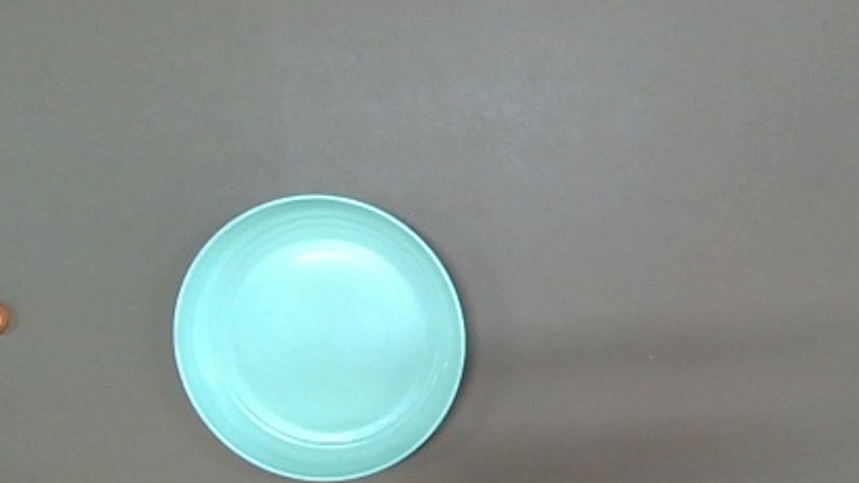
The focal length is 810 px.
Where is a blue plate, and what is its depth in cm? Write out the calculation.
Location: (317, 327)
Opposite edges: (175, 338), (464, 338)
Apparent span = 464 − 175 = 289 px
True span ≈ 19.9 cm
Distance = focal length × true span ÷ apparent span = 810 × 19.9 ÷ 289 = 55.8 cm
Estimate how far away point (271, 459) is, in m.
0.568
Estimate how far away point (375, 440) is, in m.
0.572
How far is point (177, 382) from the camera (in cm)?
57.8
